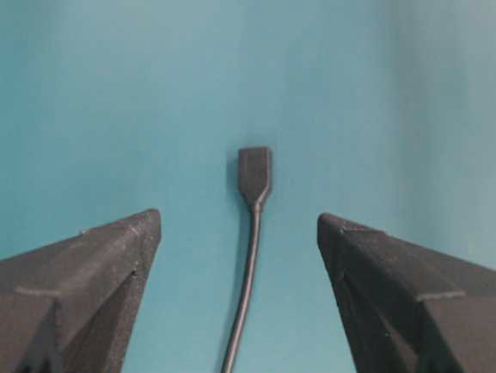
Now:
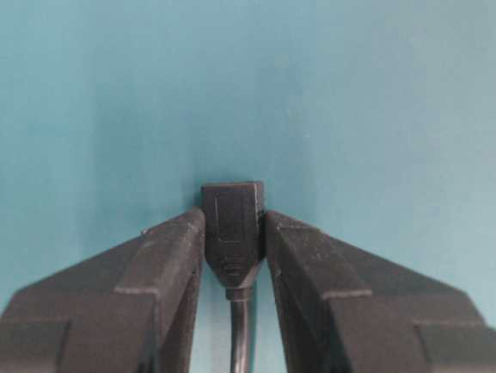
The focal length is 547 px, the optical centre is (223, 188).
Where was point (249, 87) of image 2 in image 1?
[259, 78]
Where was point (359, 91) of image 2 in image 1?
[319, 86]
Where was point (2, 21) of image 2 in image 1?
[129, 30]
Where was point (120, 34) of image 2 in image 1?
[193, 44]
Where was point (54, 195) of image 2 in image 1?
[139, 123]
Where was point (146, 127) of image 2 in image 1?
[199, 92]
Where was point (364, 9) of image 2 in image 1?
[324, 45]
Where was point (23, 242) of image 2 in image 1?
[115, 148]
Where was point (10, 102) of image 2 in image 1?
[124, 71]
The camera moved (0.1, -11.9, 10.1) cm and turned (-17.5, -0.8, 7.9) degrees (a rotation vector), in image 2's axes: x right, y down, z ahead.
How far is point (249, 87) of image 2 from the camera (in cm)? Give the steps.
Match in image 1: (259, 78)
Lens distortion: small
Without the rotation = (259, 78) rotated by (17.5, 0.8, -7.9) degrees = (242, -118)
Disparity in y = -118 - 87 = -205 px
Pixels from centre = -118 - 188 = -306 px
Depth = (focal length · move down - pixels from centre · move ahead) / disparity = (547 · (-11.9) - (-306) · 10.1) / (-205) = (-6509.3 - (-3090.6)) / (-205) = -3418.7 / (-205) = 16.7 cm
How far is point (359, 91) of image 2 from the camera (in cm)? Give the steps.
Match in image 1: (319, 86)
Lens distortion: small
Without the rotation = (319, 86) rotated by (17.5, 0.8, -7.9) degrees = (310, -119)
Disparity in y = -119 - 91 = -210 px
Pixels from centre = -119 - 188 = -307 px
Depth = (focal length · move down - pixels from centre · move ahead) / disparity = (547 · (-11.9) - (-307) · 10.1) / (-210) = (-6509.3 - (-3100.7)) / (-210) = -3408.6 / (-210) = 16.2 cm
